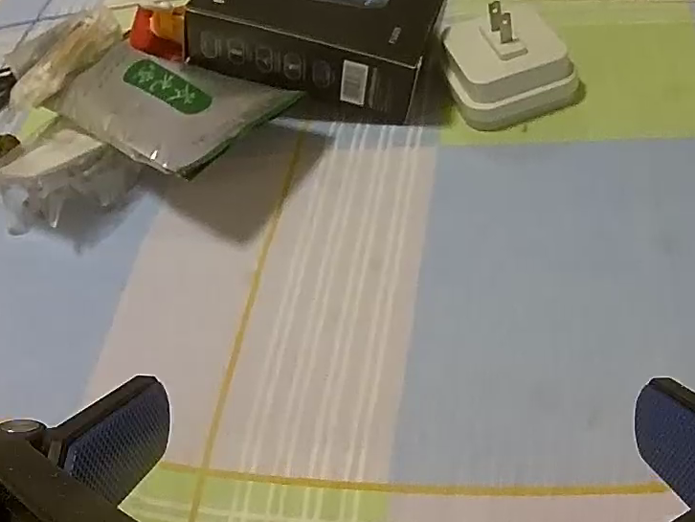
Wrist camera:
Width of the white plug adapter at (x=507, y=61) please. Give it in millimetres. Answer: ~62 millimetres
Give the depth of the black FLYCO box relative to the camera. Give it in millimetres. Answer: ~351 millimetres
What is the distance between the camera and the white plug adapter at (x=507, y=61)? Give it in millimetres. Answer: ~351 millimetres
